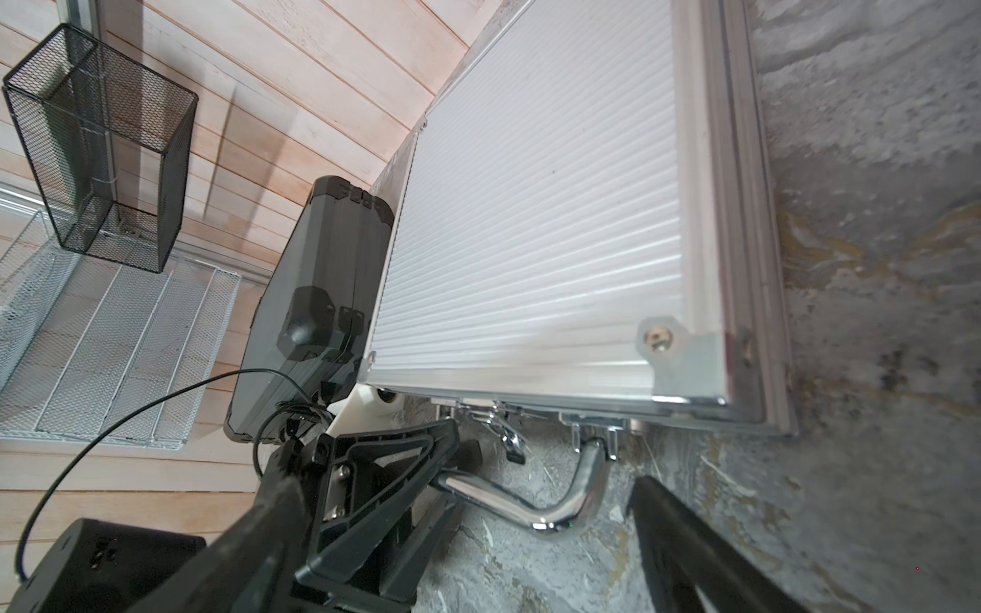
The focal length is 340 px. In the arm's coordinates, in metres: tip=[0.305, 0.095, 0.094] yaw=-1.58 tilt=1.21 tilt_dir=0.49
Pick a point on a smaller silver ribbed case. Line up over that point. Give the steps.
Smaller silver ribbed case: pixel (530, 222)
Going straight down, the gripper lands at: (583, 500)
Gap right in the image ~ 0.014 m, ignoring height (the point only appears left of the landing spot because of the viewpoint)
Gap up in the image ~ 0.092 m
Image right, in the arm's axes = (cos(yaw), sin(yaw)) = (cos(-1.58), sin(-1.58)) = (-0.009, -1.000)
Image up, in the arm's axes = (-sin(yaw), cos(yaw)) = (1.000, -0.009)
Move = gap right * image right + gap up * image up = 0.014 * (-0.009, -1.000) + 0.092 * (1.000, -0.009) = (0.092, -0.015) m
New position = tip + move = (0.305, 0.095) + (0.092, -0.015) = (0.397, 0.080) m
Distance to move = sqrt(0.092**2 + (-0.015)**2) = 0.093 m
Lined up before the move (within 0.02 m)? 0.093 >= 0.02, so no
